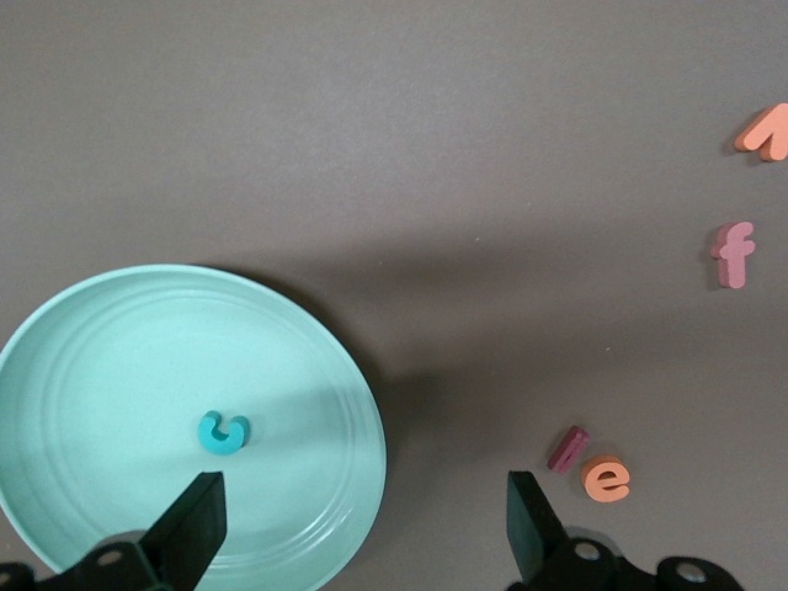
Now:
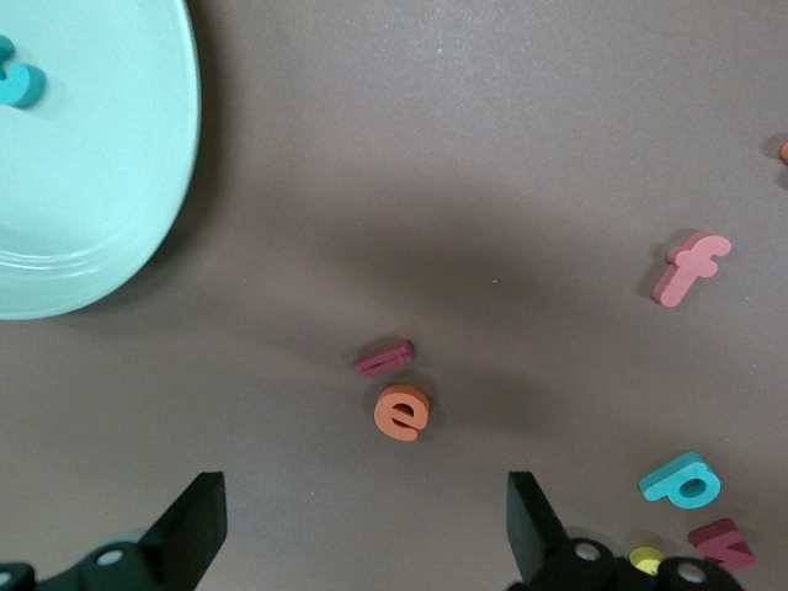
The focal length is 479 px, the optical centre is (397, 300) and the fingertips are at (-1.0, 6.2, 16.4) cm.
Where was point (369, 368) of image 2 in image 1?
[564, 464]
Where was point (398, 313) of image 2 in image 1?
[556, 412]
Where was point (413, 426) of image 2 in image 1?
[621, 483]
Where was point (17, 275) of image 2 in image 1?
[289, 558]
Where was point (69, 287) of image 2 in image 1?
[334, 543]
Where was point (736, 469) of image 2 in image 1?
out of view
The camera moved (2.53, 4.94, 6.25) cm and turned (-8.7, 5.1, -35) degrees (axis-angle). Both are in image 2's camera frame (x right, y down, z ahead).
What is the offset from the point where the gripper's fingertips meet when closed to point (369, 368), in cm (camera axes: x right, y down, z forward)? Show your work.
In image 1: (564, 464)
Lens distortion: small
Corrected for the turn = (564, 464) rotated by (8.7, -5.1, 35) degrees = (419, 437)
Parallax in y = 437 − 368 = 69 px
Pixels from centre = 437 − 300 = 137 px
Depth = (focal length × move down − pixels from centre × move ahead) ÷ parallax = (479 × 4.94 − 137 × 6.25) ÷ 69 = (2366.26 − 856.25) ÷ 69 = 1510.01 ÷ 69 = 21.9 cm
Right of the camera = (x − centre x) × depth ÷ focal length = (369 − 397) × 21.9 ÷ 479 = -1.3 cm
Down from the camera = (y − centre y) × depth ÷ focal length = (368 − 300) × 21.9 ÷ 479 = 3.1 cm
Offset = (right, down, depth) − fingertips = (-1.3, 3.1, 21.9) − (-1.0, 6.2, 16.4) = (-0.3, -3.1, 5.5) cm
Between the fingers? no
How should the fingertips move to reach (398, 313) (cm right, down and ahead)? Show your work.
In image 1: (556, 412)
Lens distortion: small
Corrected for the turn = (556, 412) rotated by (8.7, -5.1, 35) degrees = (441, 395)
Parallax in y = 395 − 313 = 82 px
Pixels from centre = 395 − 300 = 95 px
Depth = (focal length × move down − pixels from centre × move ahead) ÷ parallax = (479 × 4.94 − 95 × 6.25) ÷ 82 = (2366.26 − 593.75) ÷ 82 = 1772.51 ÷ 82 = 21.6 cm
Right of the camera = (x − centre x) × depth ÷ focal length = (398 − 397) × 21.6 ÷ 479 = 0.0 cm
Down from the camera = (y − centre y) × depth ÷ focal length = (313 − 300) × 21.6 ÷ 479 = 0.6 cm
Offset = (right, down, depth) − fingertips = (0.0, 0.6, 21.6) − (-1.0, 6.2, 16.4) = (1.0, -5.6, 5.2) cm
Between the fingers? no
